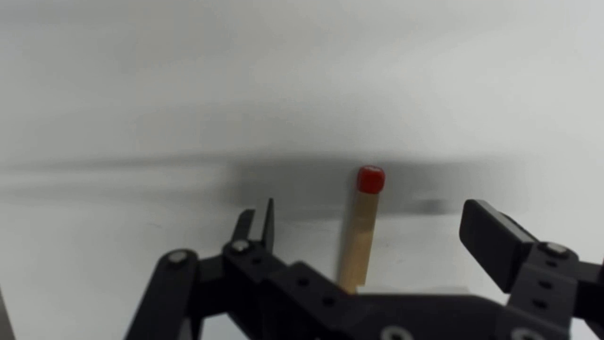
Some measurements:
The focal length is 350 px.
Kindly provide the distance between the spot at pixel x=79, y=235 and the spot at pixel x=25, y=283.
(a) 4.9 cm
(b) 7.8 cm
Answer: (a) 4.9 cm
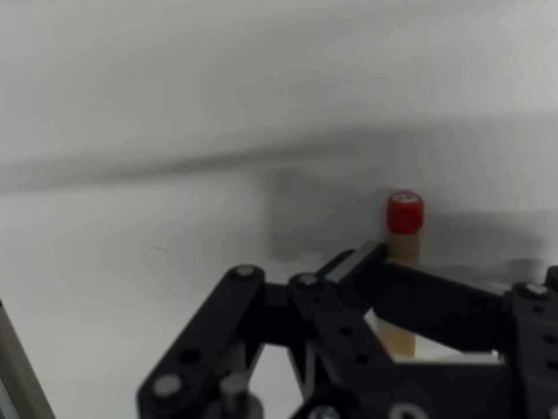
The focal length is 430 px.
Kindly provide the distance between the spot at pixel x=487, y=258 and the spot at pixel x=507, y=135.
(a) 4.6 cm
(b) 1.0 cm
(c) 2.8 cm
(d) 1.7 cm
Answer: (a) 4.6 cm
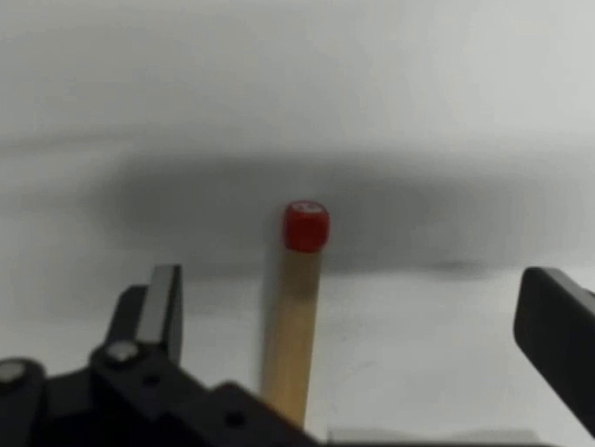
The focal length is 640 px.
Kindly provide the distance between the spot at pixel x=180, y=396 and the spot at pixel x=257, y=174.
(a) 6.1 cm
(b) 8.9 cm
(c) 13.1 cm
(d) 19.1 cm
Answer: (b) 8.9 cm
